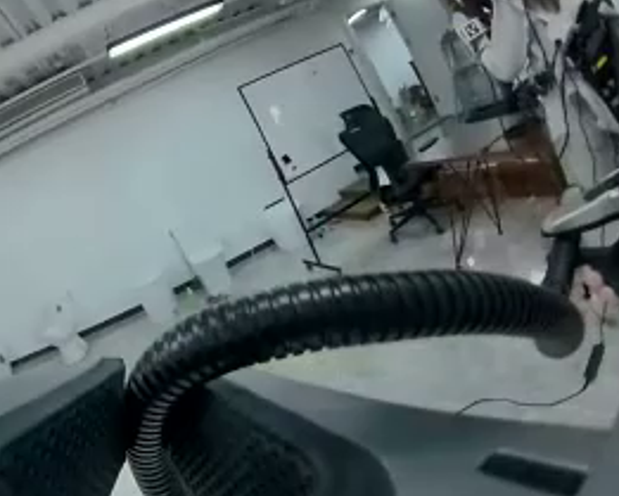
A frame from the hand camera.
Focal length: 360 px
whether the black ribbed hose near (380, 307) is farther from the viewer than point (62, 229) no
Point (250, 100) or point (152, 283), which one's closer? point (250, 100)
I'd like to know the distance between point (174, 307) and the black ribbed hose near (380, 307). 372cm
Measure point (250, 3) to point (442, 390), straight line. 425cm
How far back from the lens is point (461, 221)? 303cm
